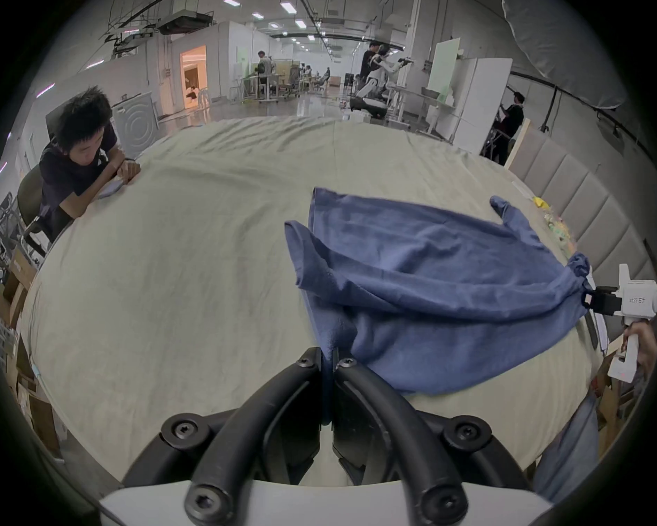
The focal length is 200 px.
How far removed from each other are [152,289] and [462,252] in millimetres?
445

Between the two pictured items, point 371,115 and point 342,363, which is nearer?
point 342,363

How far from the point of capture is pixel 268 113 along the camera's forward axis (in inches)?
114.52

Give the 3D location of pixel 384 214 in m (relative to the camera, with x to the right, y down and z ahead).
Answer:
(0.088, -0.077, 0.299)

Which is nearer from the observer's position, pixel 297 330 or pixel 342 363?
pixel 342 363

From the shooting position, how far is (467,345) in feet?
0.568

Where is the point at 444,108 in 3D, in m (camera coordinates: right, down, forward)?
(2.262, -2.994, 2.631)

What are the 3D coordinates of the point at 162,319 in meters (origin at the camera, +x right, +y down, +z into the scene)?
(-0.182, 0.063, 0.162)

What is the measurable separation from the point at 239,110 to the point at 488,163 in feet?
15.423

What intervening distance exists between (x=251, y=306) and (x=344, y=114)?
12.900 ft

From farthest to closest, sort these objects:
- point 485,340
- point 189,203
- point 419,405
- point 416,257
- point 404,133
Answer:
point 404,133, point 189,203, point 416,257, point 485,340, point 419,405

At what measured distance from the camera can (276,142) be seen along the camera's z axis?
1.538 ft

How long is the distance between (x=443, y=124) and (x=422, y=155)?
374.6 cm

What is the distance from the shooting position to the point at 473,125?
1919 mm

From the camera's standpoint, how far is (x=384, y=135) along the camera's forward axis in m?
0.627

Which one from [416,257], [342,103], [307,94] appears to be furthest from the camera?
[307,94]

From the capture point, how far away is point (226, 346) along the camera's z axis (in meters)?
0.161

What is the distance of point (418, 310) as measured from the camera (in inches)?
7.53

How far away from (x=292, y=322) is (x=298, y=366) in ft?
0.340

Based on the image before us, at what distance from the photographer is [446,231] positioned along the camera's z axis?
0.294m

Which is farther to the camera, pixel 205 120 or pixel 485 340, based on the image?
pixel 205 120

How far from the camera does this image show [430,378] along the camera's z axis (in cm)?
15.3

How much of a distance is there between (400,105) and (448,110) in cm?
98.8
